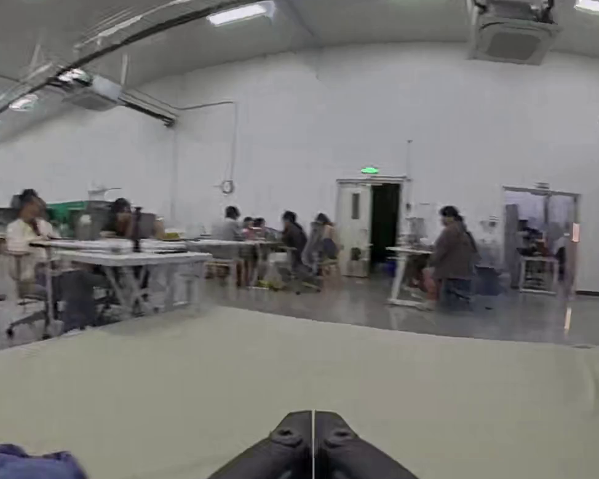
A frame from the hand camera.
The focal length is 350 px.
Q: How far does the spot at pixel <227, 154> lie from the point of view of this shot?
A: The spot at pixel <227, 154> lies at roughly 832 cm from the camera.
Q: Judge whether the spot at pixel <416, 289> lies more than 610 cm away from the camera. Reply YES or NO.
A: NO
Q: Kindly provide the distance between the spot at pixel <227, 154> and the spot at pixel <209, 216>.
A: From the spot at pixel <227, 154> to the spot at pixel <209, 216> it is 160 cm.
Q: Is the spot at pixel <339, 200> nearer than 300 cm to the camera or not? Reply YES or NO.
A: NO
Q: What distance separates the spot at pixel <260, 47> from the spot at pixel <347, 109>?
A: The distance separating the spot at pixel <260, 47> and the spot at pixel <347, 109> is roughly 265 cm.
